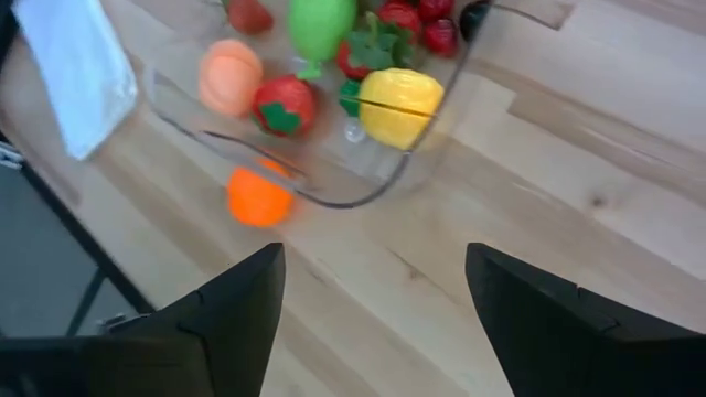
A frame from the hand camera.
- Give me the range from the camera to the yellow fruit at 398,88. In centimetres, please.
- I'd estimate 21.0 centimetres.
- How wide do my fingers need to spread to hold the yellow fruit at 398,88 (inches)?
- roughly 1.9 inches
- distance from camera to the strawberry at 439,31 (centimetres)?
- That's 22.7 centimetres.
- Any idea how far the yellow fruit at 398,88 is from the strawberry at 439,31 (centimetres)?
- Roughly 5.4 centimetres in a straight line.
